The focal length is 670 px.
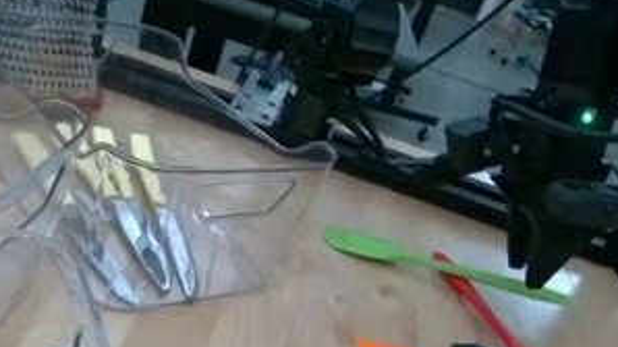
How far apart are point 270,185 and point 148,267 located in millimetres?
98

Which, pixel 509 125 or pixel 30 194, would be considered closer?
pixel 30 194

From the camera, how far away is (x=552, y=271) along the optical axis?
0.536 metres

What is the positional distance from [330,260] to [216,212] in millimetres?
166

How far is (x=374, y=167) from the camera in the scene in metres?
0.718

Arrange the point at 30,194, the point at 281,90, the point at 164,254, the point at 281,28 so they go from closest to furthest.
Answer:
the point at 30,194
the point at 164,254
the point at 281,90
the point at 281,28

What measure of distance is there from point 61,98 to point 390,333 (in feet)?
1.167

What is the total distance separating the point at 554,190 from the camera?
483mm

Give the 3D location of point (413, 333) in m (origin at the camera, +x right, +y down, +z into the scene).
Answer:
(0.072, 0.113, 0.481)

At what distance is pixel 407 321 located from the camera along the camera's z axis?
495 millimetres

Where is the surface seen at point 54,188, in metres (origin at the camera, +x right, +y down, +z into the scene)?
(-0.132, 0.007, 0.334)

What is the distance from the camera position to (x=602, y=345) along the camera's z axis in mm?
569

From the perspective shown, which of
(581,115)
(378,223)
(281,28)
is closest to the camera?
(581,115)

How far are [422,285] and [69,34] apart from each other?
37.1 centimetres

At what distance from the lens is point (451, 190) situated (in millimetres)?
725

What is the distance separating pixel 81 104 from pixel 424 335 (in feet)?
1.199

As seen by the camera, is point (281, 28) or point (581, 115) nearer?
point (581, 115)

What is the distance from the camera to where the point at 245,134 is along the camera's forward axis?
27.65 inches

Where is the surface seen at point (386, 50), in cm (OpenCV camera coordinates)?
(7.1, -11.7, 69.3)

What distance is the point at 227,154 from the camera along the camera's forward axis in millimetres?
645

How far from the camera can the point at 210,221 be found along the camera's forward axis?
1.305 feet

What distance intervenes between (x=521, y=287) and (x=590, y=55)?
19.9 centimetres

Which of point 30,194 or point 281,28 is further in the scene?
point 281,28
